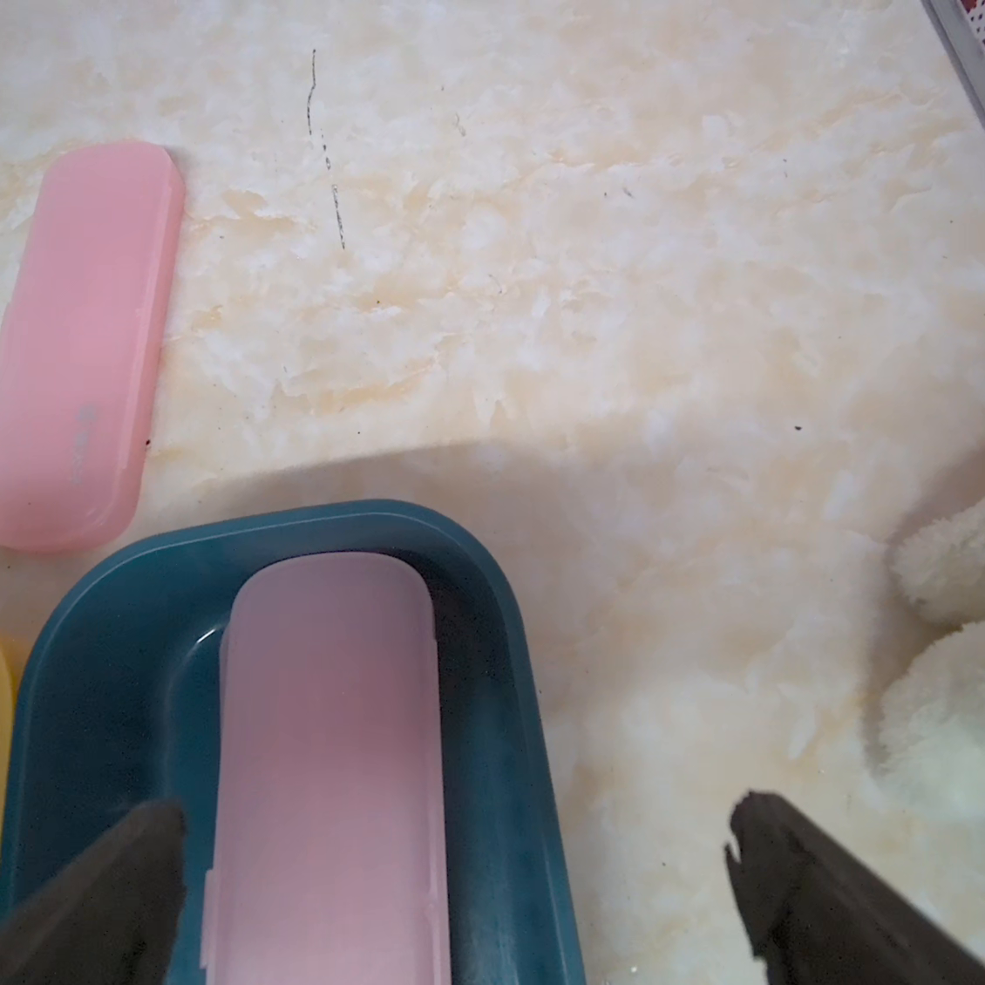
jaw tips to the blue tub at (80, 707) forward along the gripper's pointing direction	0.097 m
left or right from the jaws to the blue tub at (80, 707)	left
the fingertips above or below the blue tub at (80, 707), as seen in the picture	below
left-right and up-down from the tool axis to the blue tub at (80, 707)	left by 0.138 m and down by 0.063 m
